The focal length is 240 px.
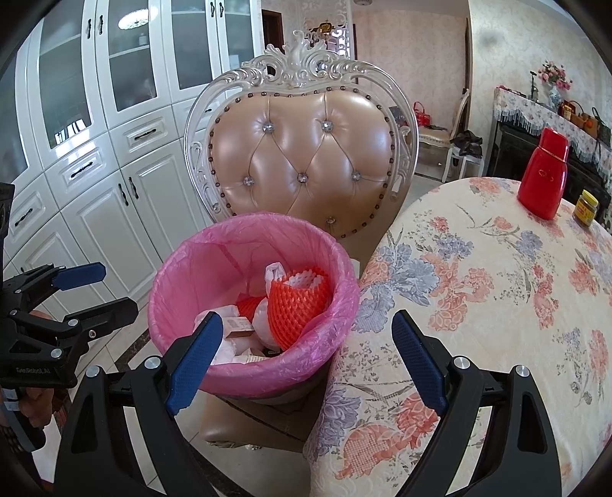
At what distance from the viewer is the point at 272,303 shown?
0.295 metres

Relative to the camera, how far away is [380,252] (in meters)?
0.327

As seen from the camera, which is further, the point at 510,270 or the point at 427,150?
the point at 427,150

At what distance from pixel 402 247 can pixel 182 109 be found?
4.310 ft

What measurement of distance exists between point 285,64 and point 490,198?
1.896 feet

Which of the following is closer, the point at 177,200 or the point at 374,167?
the point at 374,167

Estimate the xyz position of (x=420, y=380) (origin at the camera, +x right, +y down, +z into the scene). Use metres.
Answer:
(0.044, 0.050, 0.075)

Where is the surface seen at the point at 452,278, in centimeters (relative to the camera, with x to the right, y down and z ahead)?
(19.8, 3.5, 27.7)

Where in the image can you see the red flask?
[545,180]

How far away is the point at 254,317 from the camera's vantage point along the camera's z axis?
1.140ft

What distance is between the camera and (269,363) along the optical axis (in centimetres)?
17.5

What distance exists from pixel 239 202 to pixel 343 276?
0.388 metres

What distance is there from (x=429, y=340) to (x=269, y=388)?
0.533ft

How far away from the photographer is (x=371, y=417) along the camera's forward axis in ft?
0.543

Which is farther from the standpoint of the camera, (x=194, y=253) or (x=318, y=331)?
(x=194, y=253)

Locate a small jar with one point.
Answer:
(586,208)

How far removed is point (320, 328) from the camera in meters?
0.194

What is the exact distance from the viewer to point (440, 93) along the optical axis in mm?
2590

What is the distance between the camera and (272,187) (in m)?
0.506
